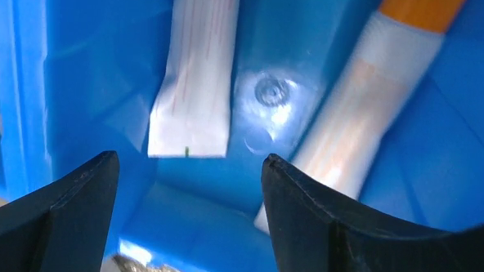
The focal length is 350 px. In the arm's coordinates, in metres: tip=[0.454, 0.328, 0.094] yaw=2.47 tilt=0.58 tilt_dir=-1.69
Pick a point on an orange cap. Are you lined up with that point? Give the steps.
Orange cap: at (423, 1)
Where the gripper would land: (222, 111)
Gap right in the picture: about 0.084 m
Gap up in the picture: about 0.063 m
Picture right, in the arm's axes = (cos(yaw), sin(yaw)) = (cos(2.47), sin(2.47)) = (-0.783, 0.622)
Picture up, in the arm's axes = (-sin(yaw), cos(yaw)) = (-0.622, -0.783)
Move = gap right * picture right + gap up * picture up = 0.084 * (-0.783, 0.622) + 0.063 * (-0.622, -0.783) = (-0.105, 0.003) m
Goal = tip + move = (0.454, 0.328) + (-0.105, 0.003) = (0.349, 0.331) m
Length of the move = sqrt((-0.105)^2 + 0.003^2) = 0.105 m
Lined up (within 0.02 m)? 0.105 >= 0.02, so no
